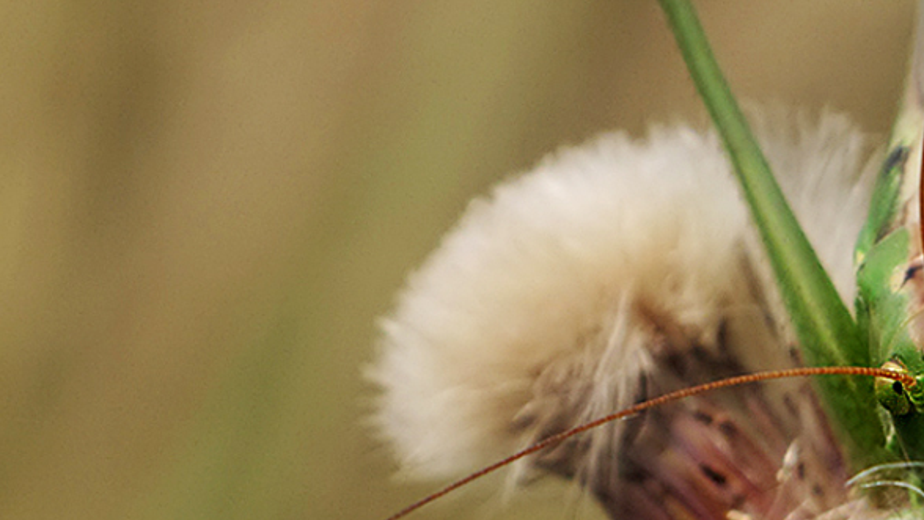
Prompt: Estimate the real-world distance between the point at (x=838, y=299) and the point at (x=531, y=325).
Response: 0.6 inches

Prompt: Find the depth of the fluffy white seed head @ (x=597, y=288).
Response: 3.4 inches

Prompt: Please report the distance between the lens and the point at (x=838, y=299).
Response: 3.2 inches

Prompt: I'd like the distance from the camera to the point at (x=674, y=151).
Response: 3.6 inches

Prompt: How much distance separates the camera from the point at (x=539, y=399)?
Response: 3.5 inches

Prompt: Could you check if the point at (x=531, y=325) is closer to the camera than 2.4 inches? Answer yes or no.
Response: no

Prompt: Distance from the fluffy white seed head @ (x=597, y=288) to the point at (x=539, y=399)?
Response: 0.2 inches

